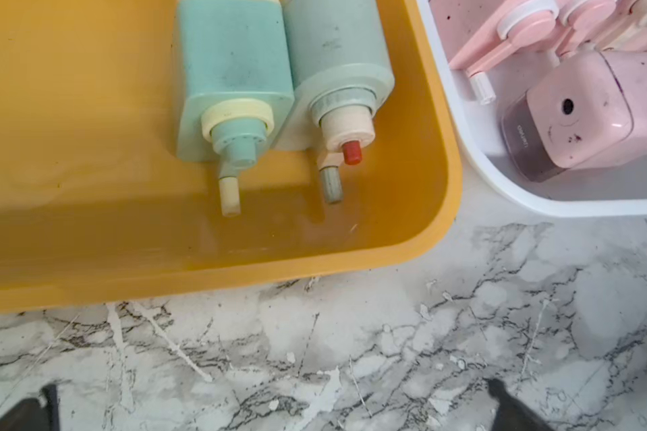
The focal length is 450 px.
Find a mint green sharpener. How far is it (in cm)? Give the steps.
Position in the image: (235, 97)
Endpoints: (175, 98), (293, 99)
Size in the image = sqrt((293 - 175)**2 + (99 - 98)**2) = 118 px
Physical size ~ 5.5 cm
Distance from the camera = focal length * physical size / size in the image = 450 * 5.5 / 118 = 21.0 cm
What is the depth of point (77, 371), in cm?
21.8
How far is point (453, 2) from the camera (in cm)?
31.6
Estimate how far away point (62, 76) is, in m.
0.273
